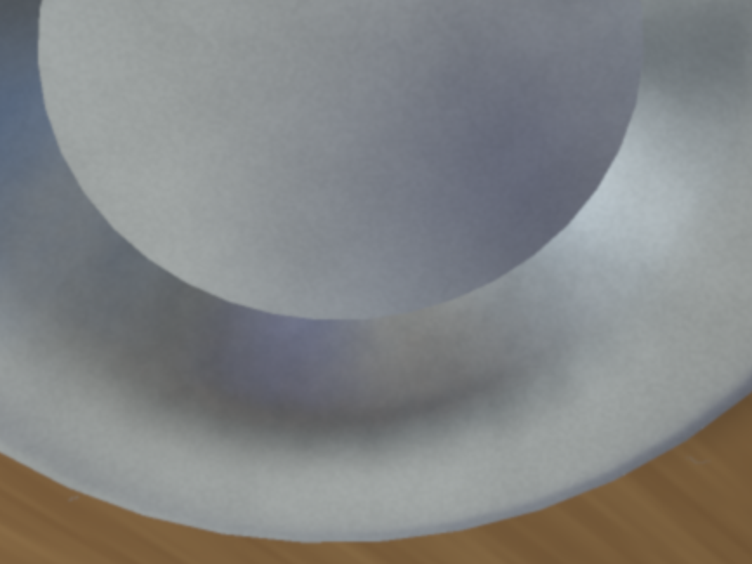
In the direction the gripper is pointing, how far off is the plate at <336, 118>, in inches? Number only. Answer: 2.7
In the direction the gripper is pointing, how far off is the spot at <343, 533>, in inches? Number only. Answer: 2.0
